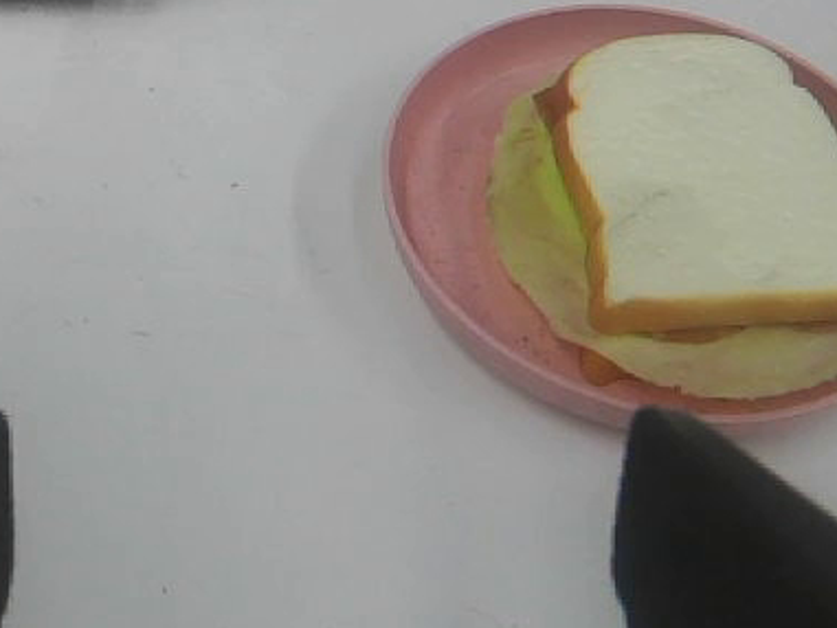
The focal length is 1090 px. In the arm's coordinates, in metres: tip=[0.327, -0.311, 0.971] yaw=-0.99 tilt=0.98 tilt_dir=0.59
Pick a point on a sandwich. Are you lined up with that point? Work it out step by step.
Sandwich: at (715, 189)
Going straight down, the gripper lands: below the picture
Gap right in the picture ≈ 0.148 m
Gap up in the picture ≈ 0.187 m
Picture right, in the arm's axes = (cos(yaw), sin(yaw)) = (cos(-0.99), sin(-0.99)) = (0.549, -0.836)
Picture up, in the arm's axes = (-sin(yaw), cos(yaw)) = (0.836, 0.549)
Move = gap right × picture right + gap up × picture up = 0.148 × (0.549, -0.836) + 0.187 × (0.836, 0.549) = (0.238, -0.021) m
Target = tip + move = (0.327, -0.311) + (0.238, -0.021) = (0.565, -0.332) m
Distance to move = √(0.238² + (-0.021)²) = 0.239 m
Lined up (within 0.02 m)? 0.239 ≥ 0.02, so no
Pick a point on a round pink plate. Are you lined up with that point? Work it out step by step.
Round pink plate: at (440, 159)
Going straight down, the gripper lands: below the picture
Gap right in the picture ≈ 0.058 m
Gap up in the picture ≈ 0.236 m
Picture right, in the arm's axes = (cos(yaw), sin(yaw)) = (cos(-0.99), sin(-0.99)) = (0.549, -0.836)
Picture up, in the arm's axes = (-sin(yaw), cos(yaw)) = (0.836, 0.549)
Move = gap right × picture right + gap up × picture up = 0.058 × (0.549, -0.836) + 0.236 × (0.836, 0.549) = (0.229, 0.081) m
Target = tip + move = (0.327, -0.311) + (0.229, 0.081) = (0.556, -0.230) m
Distance to move = √(0.229² + 0.081²) = 0.243 m
Lined up (within 0.02 m)? 0.243 ≥ 0.02, so no
